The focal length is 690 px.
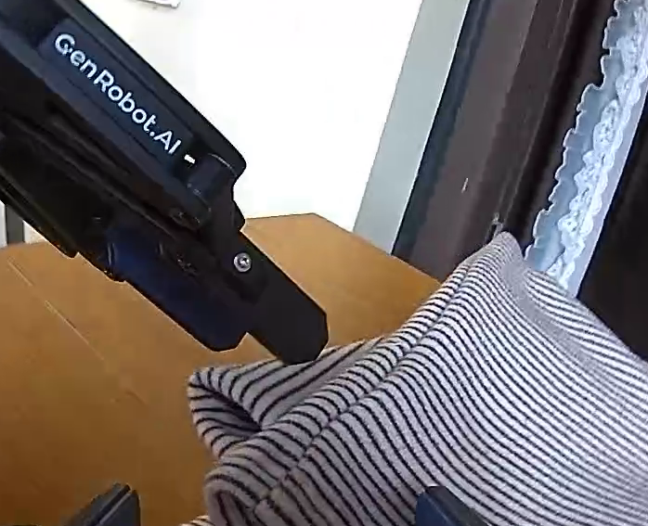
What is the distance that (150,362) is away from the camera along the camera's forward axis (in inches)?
12.67

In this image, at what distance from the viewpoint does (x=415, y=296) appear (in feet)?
1.578

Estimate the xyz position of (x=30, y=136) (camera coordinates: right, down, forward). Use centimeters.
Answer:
(-7.0, -3.2, 15.5)

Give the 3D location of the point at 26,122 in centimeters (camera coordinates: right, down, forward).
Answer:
(-6.8, -3.4, 15.0)

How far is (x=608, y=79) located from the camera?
0.784 metres

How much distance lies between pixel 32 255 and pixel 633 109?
2.417ft

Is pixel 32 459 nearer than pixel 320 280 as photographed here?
Yes

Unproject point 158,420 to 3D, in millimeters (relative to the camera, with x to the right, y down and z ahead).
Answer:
(-70, 66, 283)

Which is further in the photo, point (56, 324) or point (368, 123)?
point (368, 123)

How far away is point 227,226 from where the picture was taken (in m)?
0.165

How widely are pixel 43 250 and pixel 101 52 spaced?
0.969 ft

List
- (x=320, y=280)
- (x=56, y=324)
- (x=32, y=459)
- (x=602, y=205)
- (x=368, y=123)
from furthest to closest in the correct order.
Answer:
(x=602, y=205), (x=368, y=123), (x=320, y=280), (x=56, y=324), (x=32, y=459)

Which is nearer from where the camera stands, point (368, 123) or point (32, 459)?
point (32, 459)

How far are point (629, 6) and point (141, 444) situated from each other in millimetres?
768

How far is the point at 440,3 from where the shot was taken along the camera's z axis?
1.966 ft

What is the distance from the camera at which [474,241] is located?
72.2 cm

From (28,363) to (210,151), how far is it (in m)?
0.193

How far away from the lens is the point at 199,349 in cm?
34.5

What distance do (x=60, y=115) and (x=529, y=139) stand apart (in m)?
0.659

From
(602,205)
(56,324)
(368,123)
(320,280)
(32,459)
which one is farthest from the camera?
(602,205)

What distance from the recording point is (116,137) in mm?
140

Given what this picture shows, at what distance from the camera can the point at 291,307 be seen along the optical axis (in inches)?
7.52

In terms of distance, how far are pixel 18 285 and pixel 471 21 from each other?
0.488 m
